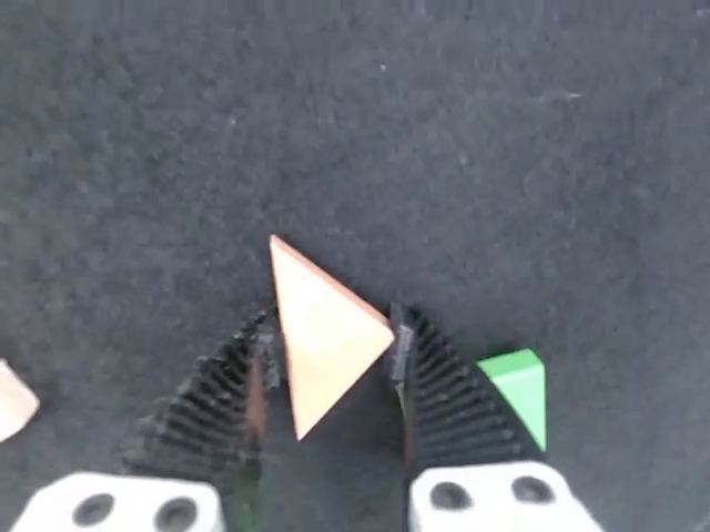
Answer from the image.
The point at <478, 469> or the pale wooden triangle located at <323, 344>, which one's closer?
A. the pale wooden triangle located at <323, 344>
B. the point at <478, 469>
B
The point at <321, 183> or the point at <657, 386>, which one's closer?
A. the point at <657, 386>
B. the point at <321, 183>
B
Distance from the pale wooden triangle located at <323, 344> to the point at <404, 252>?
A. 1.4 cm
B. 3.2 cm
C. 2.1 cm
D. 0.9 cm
B
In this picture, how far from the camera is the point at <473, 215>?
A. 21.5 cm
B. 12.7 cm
B
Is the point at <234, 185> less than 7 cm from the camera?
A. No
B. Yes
A
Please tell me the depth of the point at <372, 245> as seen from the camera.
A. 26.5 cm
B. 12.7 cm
B
